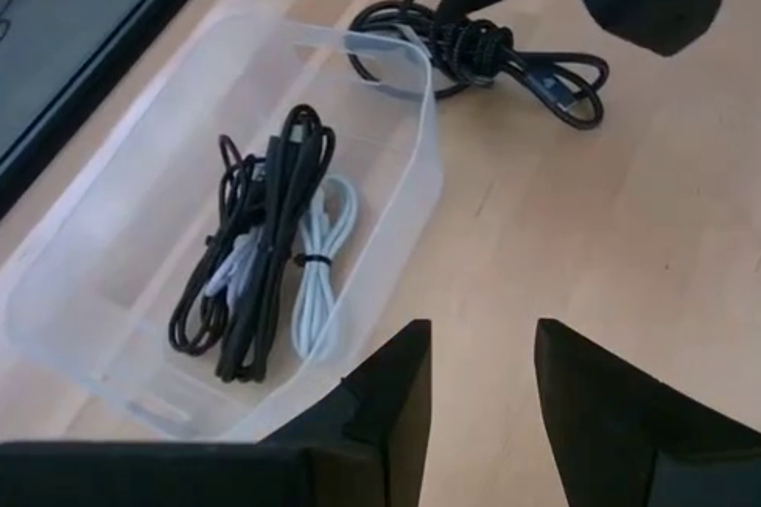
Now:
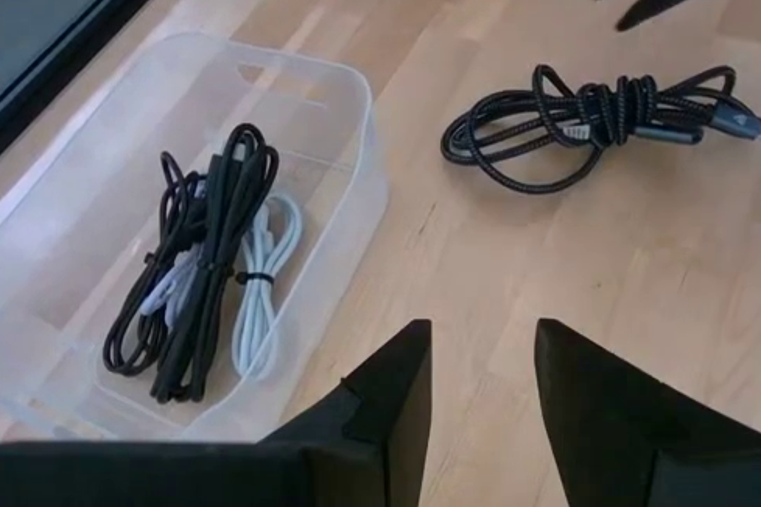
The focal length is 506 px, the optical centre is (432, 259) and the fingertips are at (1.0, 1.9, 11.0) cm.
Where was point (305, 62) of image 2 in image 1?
[358, 39]
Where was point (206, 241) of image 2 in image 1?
[265, 224]
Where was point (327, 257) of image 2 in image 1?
[383, 242]
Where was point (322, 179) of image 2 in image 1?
[377, 160]
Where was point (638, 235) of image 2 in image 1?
[708, 215]
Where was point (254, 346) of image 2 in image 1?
[314, 328]
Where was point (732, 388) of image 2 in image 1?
out of view
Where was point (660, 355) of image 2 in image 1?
[731, 342]
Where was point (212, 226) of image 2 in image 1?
[271, 208]
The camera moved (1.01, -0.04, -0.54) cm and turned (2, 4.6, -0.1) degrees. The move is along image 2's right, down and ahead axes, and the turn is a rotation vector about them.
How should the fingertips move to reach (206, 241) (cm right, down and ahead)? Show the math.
Same point in image 1: (265, 224)
Lens distortion: small, but the point shifts too little to triangulate reliably
Depth by eye ≈ 27.5 cm
Right of the camera = (x − centre x) × depth ÷ focal length = (206 − 432) × 27.5 ÷ 506 = -12.3 cm
Down from the camera = (y − centre y) × depth ÷ focal length = (241 − 259) × 27.5 ÷ 506 = -1.0 cm
From the fingertips = (right, down, depth) − fingertips = (-12.3, -1.0, 27.5) − (1.0, 1.9, 11.0) = (-13.3, -2.9, 16.5) cm
Between the fingers? no
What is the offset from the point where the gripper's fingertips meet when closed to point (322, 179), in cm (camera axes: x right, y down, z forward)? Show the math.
Same point in image 1: (377, 160)
Lens distortion: small
Without the rotation = (377, 160) rotated by (-2, -4.6, 0.1) degrees = (336, 177)
Disparity in x = 336 − 322 = 14 px
Pixels from centre = 336 − 432 = -96 px
Depth = (focal length × move right − pixels from centre × move ahead) ÷ disparity = (506 × 1.01 − (-96) × (-0.54)) ÷ 14 = (511.06 − 51.84) ÷ 14 = 459.22 ÷ 14 = 32.8 cm
Right of the camera = (x − centre x) × depth ÷ focal length = (322 − 432) × 32.8 ÷ 506 = -7.1 cm
Down from the camera = (y − centre y) × depth ÷ focal length = (179 − 259) × 32.8 ÷ 506 = -5.2 cm
From the fingertips = (right, down, depth) − fingertips = (-7.1, -5.2, 32.8) − (1.0, 1.9, 11.0) = (-8.1, -7.1, 21.8) cm
Between the fingers? no
